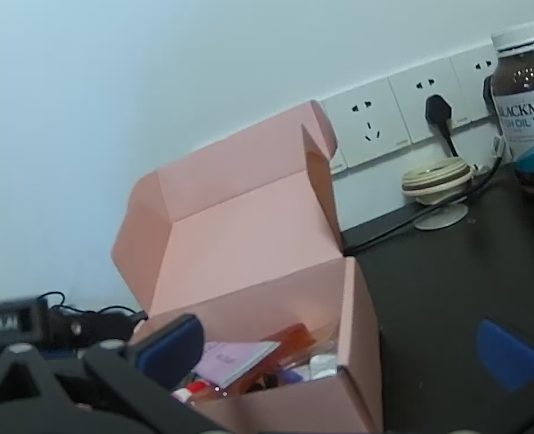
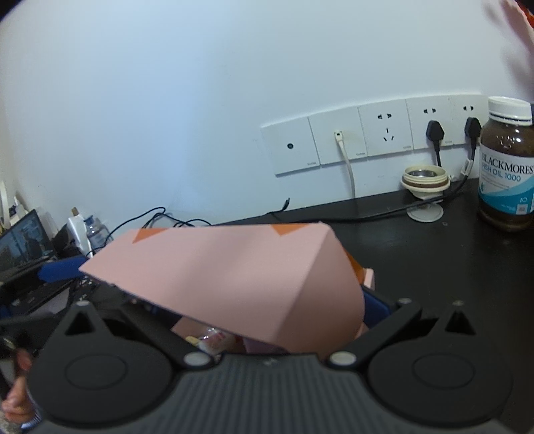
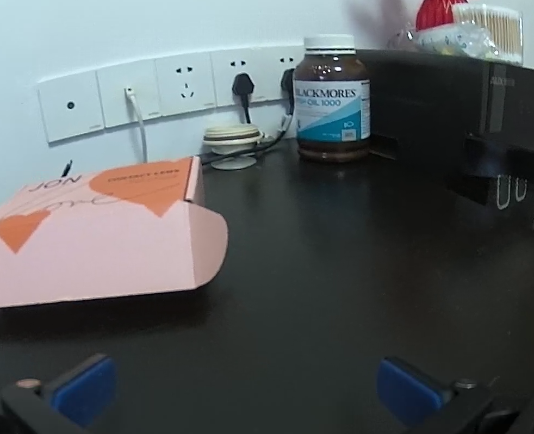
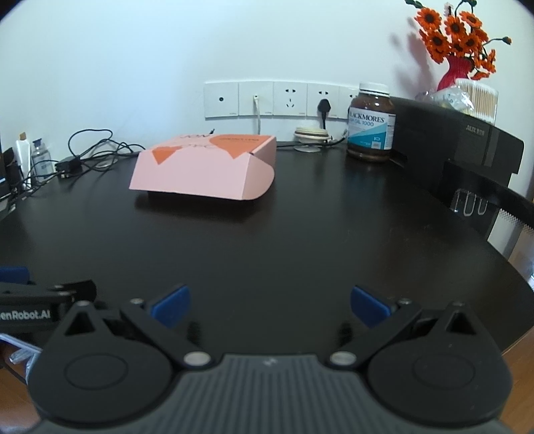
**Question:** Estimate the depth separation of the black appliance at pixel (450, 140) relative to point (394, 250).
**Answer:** 101 millimeters

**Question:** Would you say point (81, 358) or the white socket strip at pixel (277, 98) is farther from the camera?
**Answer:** The white socket strip at pixel (277, 98)

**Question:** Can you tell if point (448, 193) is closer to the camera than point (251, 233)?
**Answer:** Nope

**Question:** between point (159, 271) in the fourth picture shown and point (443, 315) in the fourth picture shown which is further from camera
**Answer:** Point (159, 271) in the fourth picture shown

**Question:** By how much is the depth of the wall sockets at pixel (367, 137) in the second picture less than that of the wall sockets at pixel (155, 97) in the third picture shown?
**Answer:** 187 millimeters

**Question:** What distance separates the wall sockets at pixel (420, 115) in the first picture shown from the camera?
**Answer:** 482 millimeters

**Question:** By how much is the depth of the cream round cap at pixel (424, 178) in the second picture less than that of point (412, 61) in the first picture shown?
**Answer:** 153 millimeters

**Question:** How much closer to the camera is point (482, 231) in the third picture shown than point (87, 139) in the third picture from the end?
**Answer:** 178 millimeters

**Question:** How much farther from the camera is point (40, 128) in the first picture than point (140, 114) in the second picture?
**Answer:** 91 millimeters

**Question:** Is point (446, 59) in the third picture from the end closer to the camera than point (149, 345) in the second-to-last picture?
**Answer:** Nope

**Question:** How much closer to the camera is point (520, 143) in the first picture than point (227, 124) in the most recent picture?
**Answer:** 250 millimeters

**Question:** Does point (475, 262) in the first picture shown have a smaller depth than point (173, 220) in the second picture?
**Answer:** Yep

